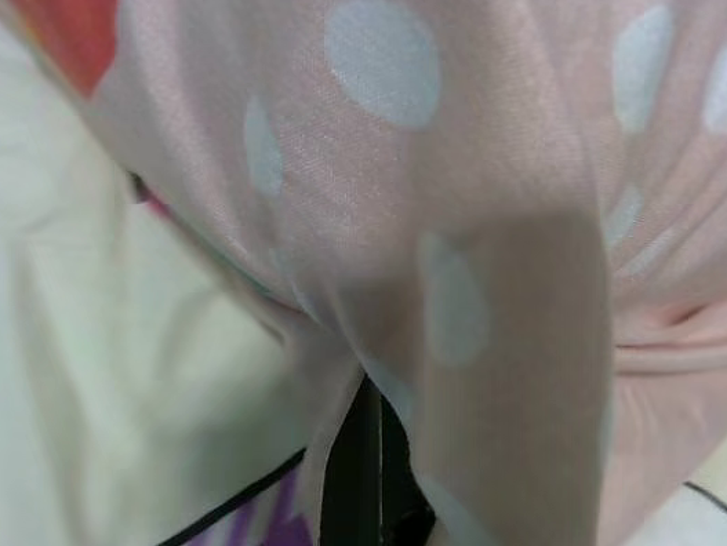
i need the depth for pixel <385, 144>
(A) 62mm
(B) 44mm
A
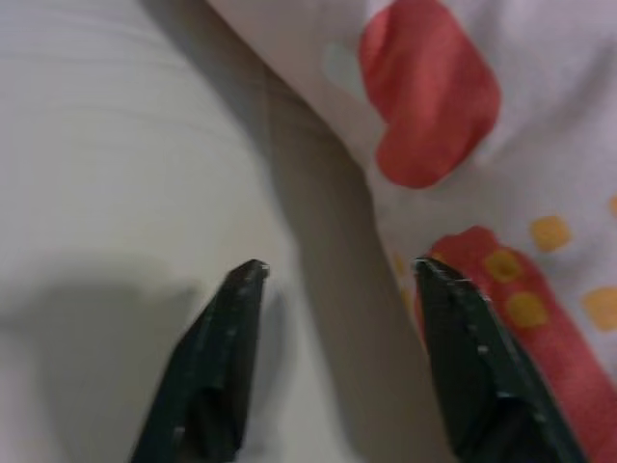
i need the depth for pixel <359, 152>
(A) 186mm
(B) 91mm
A
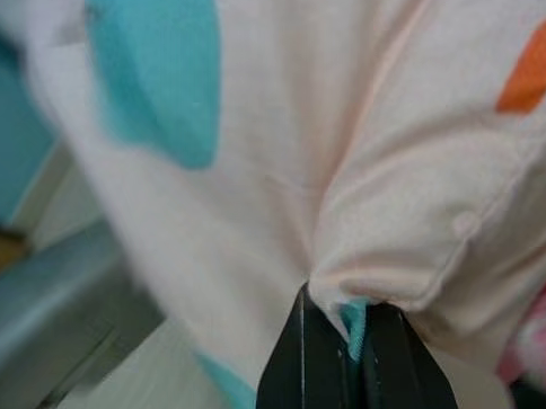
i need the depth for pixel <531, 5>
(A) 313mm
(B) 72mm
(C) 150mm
B
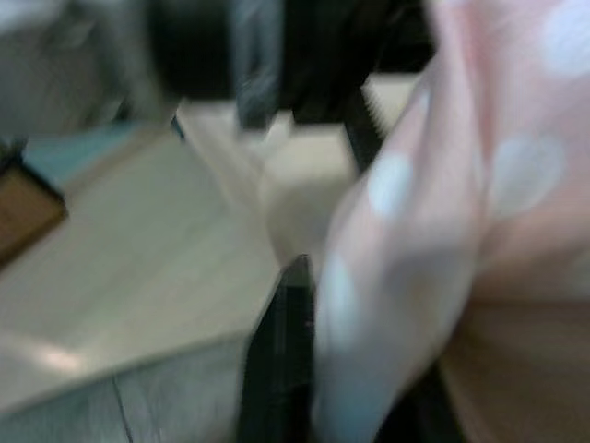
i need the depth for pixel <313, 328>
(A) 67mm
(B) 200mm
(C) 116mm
A
